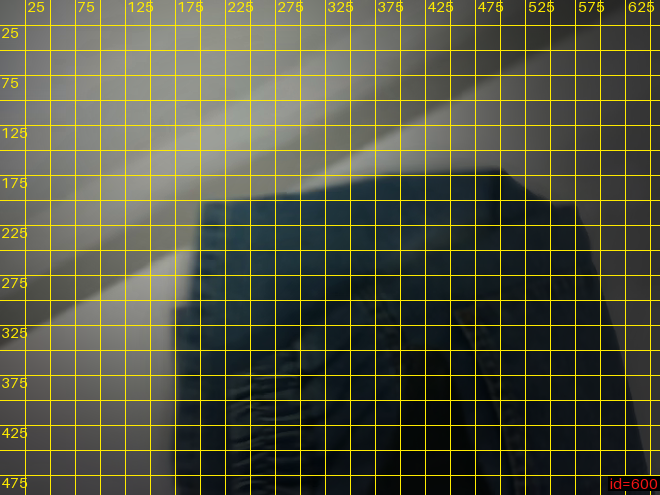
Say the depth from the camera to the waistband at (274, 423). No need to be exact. About 39 centimetres.
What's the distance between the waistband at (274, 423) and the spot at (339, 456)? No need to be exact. Somewhere around 4 centimetres.
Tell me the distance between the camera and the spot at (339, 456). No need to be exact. Its depth is about 38 centimetres.
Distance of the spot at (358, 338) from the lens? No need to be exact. 40 centimetres, roughly.
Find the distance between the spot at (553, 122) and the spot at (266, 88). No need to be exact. Roughly 19 centimetres in a straight line.
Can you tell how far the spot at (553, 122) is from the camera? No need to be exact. Its depth is about 43 centimetres.
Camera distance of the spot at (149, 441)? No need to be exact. Somewhere near 39 centimetres.
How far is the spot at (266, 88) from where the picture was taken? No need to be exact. 42 centimetres.
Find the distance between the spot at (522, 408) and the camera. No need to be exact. The depth is 38 centimetres.
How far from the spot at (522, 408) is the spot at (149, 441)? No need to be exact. Best guess: 23 centimetres.
